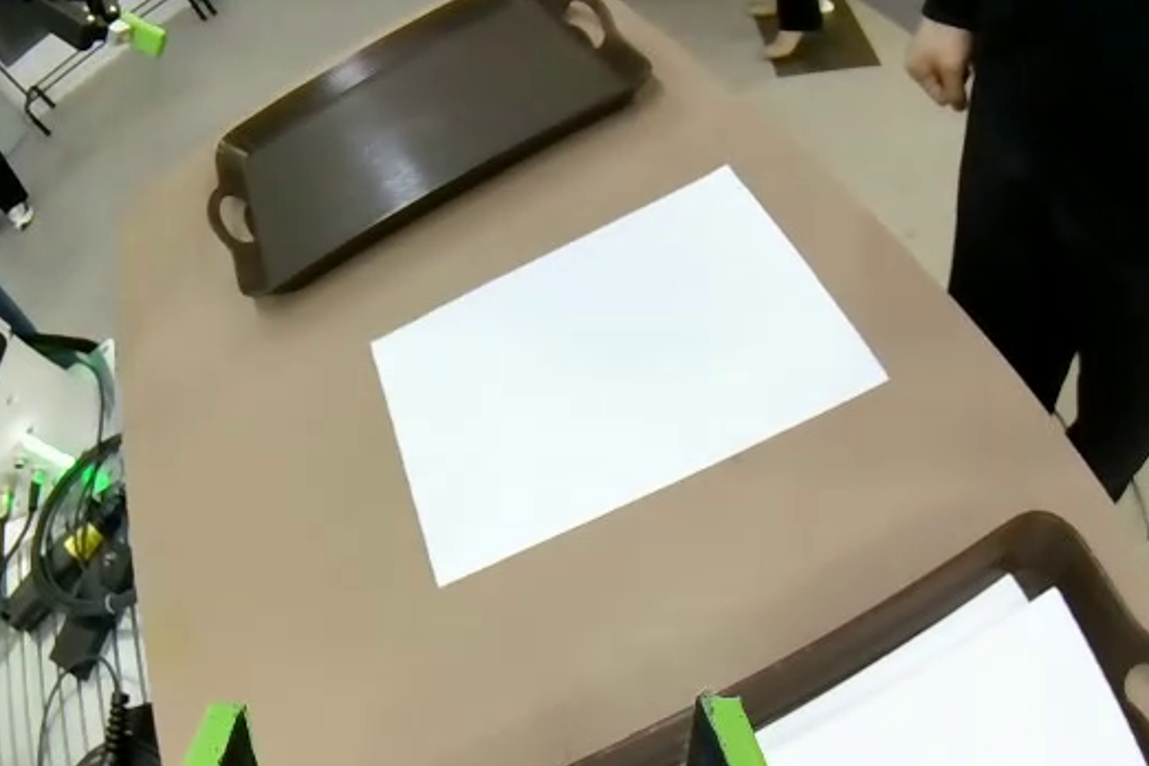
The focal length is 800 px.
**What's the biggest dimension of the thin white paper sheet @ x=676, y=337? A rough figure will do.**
Somewhere around 0.30m.

